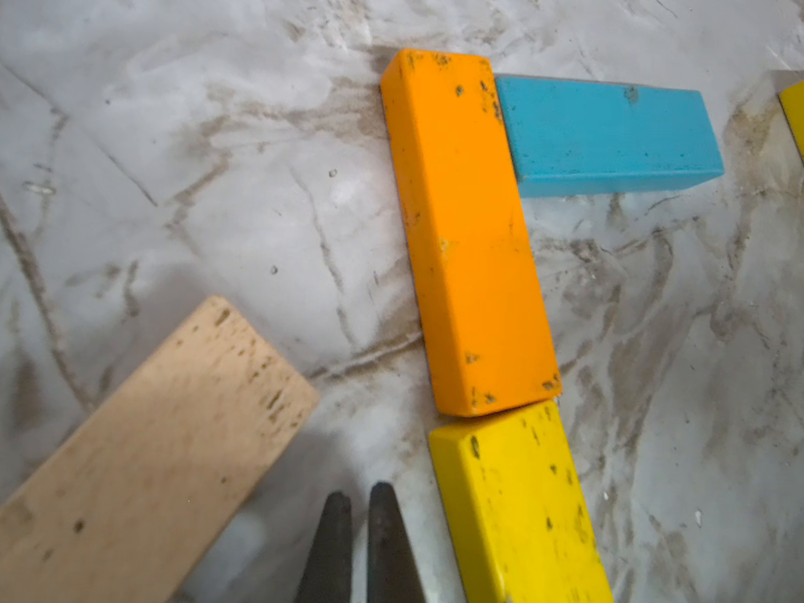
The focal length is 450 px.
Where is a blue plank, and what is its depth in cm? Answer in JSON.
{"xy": [598, 138], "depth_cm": 13.4}
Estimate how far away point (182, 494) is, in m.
0.08
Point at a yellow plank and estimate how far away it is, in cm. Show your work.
Pixel: (536, 585)
Edge pixels: (456, 553), (589, 519)
Span in pixels = √((589 - 456)² + (553 - 519)²) = 137 px
Actual span ≈ 3.2 cm
Depth = focal length × actual span / span in pixels = 450 × 3.2 / 137 = 10.5 cm
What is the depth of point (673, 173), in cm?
14.4
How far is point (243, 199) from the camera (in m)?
0.11
